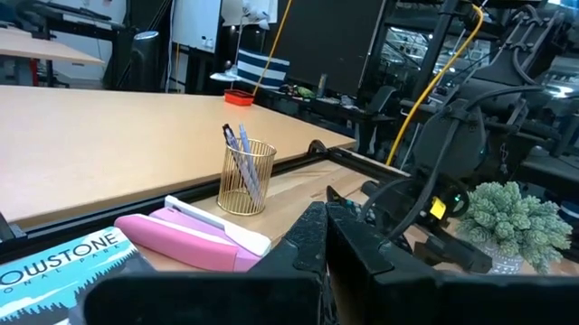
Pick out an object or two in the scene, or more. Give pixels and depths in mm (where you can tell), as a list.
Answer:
- gold wire pen cup (245,176)
- pink stapler (191,238): 318 mm

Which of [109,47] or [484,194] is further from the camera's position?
[109,47]

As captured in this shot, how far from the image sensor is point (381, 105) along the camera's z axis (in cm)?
316.8

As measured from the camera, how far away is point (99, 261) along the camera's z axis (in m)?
0.28

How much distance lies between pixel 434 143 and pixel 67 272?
0.37m

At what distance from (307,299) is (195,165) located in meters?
0.59

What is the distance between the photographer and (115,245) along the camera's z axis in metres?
0.30

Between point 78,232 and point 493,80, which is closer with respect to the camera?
point 78,232

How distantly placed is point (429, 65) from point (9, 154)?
1.32m

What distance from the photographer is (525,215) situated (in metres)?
0.39

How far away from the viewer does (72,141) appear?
1.881ft

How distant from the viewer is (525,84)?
334 mm

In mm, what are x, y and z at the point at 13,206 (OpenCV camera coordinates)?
(-342, 50, 356)

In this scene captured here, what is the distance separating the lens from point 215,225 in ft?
1.17

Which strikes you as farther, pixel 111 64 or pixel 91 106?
pixel 111 64

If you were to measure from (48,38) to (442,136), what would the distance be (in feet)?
12.34

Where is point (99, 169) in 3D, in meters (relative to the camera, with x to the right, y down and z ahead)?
(-0.324, 0.006, 0.489)

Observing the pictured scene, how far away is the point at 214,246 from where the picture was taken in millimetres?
315
